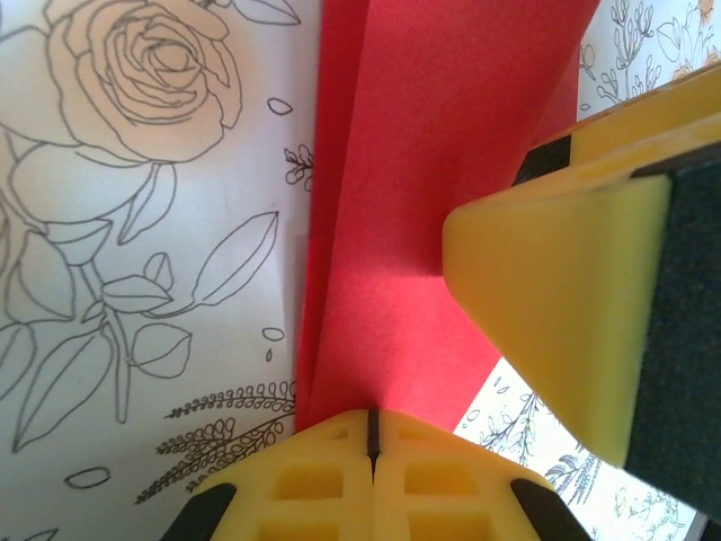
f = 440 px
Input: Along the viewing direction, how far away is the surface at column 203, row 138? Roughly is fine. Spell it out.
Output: sixty-nine millimetres
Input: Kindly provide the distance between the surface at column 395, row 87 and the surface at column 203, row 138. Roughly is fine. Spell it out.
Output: thirty-six millimetres
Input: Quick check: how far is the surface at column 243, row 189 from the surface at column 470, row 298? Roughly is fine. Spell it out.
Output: forty-three millimetres
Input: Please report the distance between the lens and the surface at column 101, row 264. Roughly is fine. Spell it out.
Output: sixty-three millimetres
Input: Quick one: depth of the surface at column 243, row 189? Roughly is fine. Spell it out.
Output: seventy-four millimetres
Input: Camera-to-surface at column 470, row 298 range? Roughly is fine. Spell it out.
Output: seventy-five millimetres
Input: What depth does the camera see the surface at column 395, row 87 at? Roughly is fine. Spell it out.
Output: eighty-one millimetres
